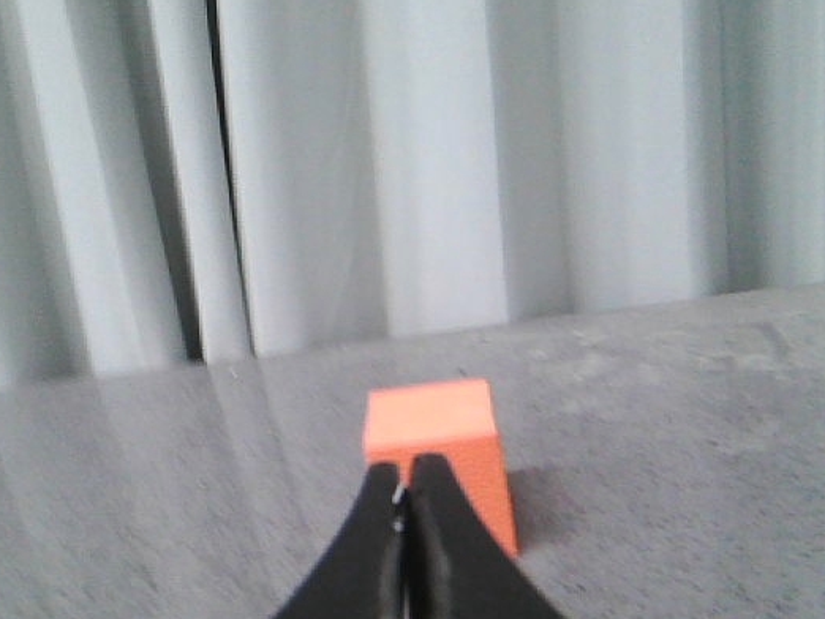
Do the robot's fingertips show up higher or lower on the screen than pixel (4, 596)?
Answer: higher
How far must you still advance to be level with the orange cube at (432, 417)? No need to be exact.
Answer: 0.21 m
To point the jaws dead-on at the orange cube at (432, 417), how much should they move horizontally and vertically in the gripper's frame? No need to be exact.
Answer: right 0.01 m / down 0.10 m
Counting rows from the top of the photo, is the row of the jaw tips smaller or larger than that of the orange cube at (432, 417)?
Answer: larger
